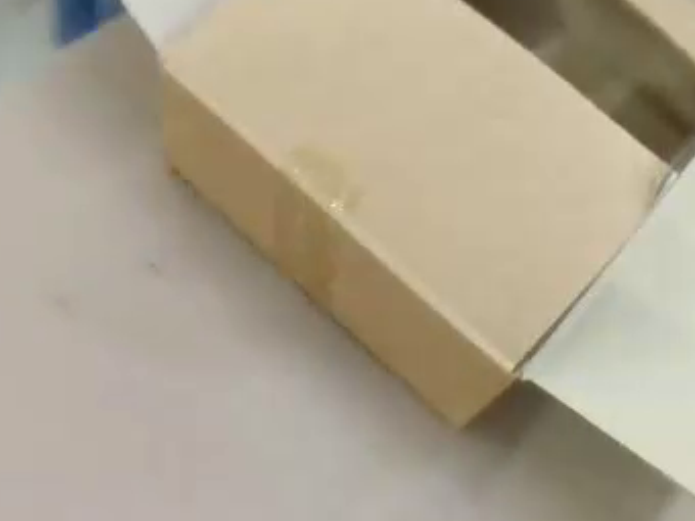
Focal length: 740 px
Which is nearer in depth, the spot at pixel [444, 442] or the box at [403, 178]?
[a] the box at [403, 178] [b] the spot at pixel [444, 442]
[a]
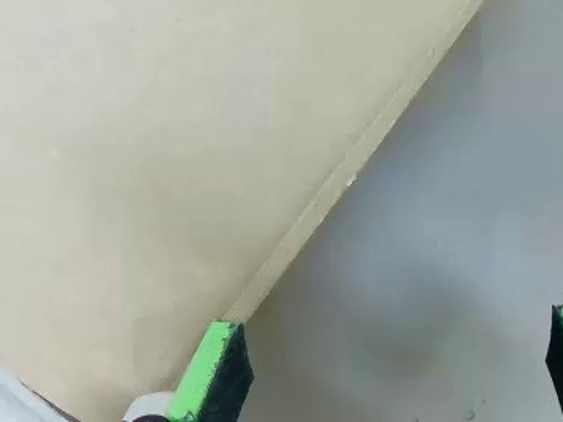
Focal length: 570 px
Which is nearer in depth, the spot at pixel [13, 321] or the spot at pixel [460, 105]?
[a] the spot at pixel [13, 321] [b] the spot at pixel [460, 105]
[a]
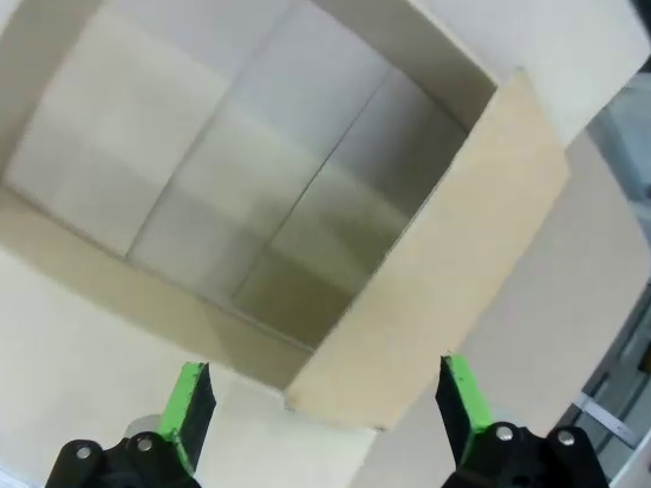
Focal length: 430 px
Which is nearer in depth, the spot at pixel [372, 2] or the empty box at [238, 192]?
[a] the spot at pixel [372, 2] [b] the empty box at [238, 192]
[a]
